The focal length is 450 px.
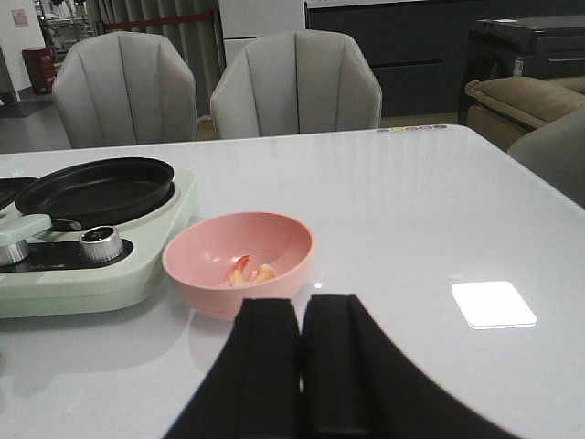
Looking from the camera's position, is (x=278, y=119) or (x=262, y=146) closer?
(x=262, y=146)

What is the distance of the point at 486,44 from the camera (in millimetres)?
1940

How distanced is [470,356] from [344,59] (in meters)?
1.05

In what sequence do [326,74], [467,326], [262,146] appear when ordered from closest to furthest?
[467,326] → [262,146] → [326,74]

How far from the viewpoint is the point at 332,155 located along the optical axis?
2.540ft

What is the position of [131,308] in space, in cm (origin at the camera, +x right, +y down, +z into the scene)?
(-14.8, 9.3, 42.0)

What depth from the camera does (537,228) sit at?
0.51 meters

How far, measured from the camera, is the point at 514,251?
46.9 centimetres

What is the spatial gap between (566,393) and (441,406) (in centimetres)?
30.2

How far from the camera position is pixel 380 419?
2.81 inches

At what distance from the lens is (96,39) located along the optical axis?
1.66 m

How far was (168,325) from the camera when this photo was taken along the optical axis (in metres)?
0.40

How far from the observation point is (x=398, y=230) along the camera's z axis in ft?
1.72

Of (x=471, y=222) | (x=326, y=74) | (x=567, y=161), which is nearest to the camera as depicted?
(x=471, y=222)

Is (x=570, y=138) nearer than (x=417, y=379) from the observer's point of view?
No

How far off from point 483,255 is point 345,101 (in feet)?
2.86

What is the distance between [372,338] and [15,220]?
1.259 feet

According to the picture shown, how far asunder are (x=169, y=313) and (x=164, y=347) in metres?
0.04

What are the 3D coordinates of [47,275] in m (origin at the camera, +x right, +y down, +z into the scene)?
(-0.198, 0.055, 0.371)

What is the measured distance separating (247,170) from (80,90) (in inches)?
45.82

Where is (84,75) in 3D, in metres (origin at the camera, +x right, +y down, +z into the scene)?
(-0.736, -0.477, 1.624)

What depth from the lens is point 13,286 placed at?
0.36 meters

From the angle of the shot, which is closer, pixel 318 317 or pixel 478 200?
pixel 318 317
